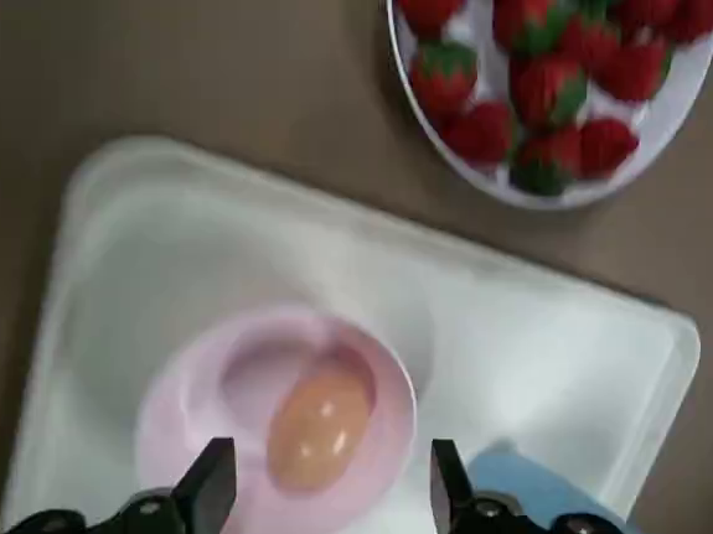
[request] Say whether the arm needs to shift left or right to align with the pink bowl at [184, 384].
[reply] left
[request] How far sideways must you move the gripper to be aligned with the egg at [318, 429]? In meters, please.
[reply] left: 0.011 meters
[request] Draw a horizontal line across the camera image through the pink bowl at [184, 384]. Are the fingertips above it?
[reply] no
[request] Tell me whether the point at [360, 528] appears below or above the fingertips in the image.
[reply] below
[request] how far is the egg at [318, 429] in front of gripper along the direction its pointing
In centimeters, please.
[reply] ~5.3 centimeters
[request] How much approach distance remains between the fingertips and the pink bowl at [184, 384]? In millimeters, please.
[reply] ~46 millimeters
